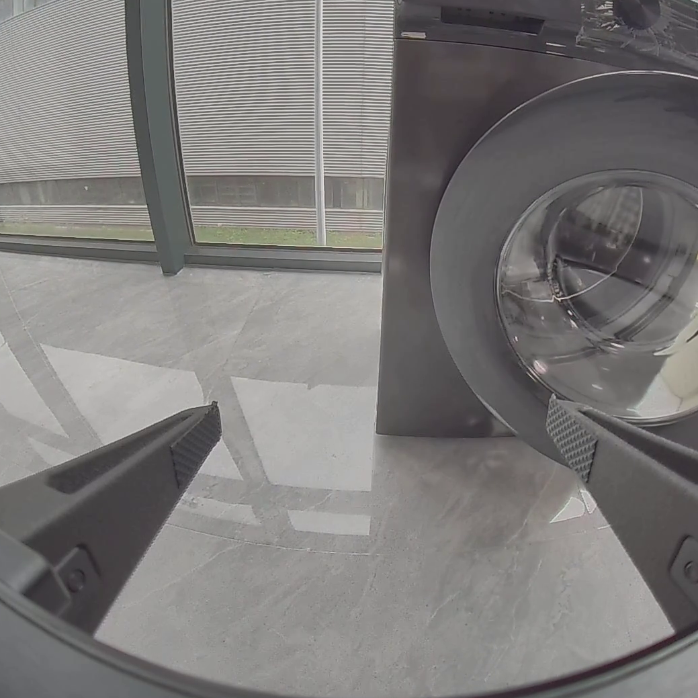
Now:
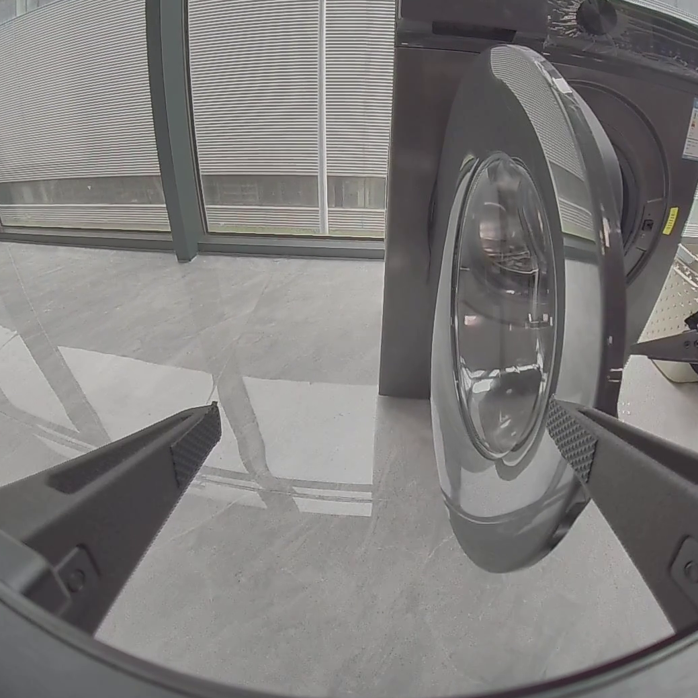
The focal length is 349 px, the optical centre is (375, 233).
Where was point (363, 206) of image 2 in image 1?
[362, 207]
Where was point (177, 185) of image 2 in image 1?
[160, 195]
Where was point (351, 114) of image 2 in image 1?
[348, 114]
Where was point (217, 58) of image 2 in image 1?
[213, 59]
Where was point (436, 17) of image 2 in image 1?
[445, 2]
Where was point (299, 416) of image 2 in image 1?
[288, 457]
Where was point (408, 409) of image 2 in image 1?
[408, 449]
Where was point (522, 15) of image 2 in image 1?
[551, 1]
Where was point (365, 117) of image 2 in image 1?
[364, 118]
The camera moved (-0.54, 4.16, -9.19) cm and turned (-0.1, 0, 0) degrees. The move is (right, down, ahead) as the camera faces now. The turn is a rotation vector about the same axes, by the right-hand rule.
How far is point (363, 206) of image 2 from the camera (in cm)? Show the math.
Same point in image 1: (362, 207)
Lens distortion: small
With the camera's turn undone = (362, 207) rotated by (0.1, 0, 0) degrees = (362, 206)
Disparity in x = 362 - 363 = -1 px, too small to triangulate
Estimated depth ~ 137.5 cm
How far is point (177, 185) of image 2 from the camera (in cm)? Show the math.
Same point in image 1: (160, 195)
Lens distortion: too large to triangulate
Estimated depth ~ 118.9 cm
